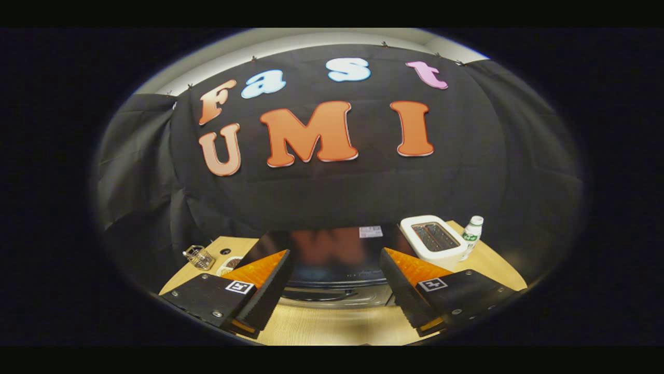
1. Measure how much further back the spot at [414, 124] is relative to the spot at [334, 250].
21.5 cm
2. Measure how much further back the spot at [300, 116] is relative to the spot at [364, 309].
29.0 cm
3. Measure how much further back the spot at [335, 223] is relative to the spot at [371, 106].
17.6 cm
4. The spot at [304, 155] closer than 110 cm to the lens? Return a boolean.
true
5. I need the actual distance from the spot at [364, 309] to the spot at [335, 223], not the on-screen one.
46.5 cm
